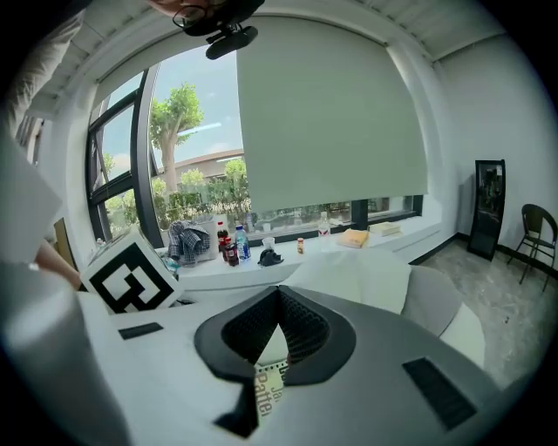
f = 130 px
Q: Between the surface at (304,233) and the surface at (265,333), what's closest to the camera?
A: surface at (265,333)
Q: How far into the scene is the surface at (289,319), counting from the camera (cm)? A rough figure will do. Leave out the unit.
A: 9
Q: Give me the depth of the surface at (293,328). (in cm) A rough figure will do. Leave out the unit.
A: 8
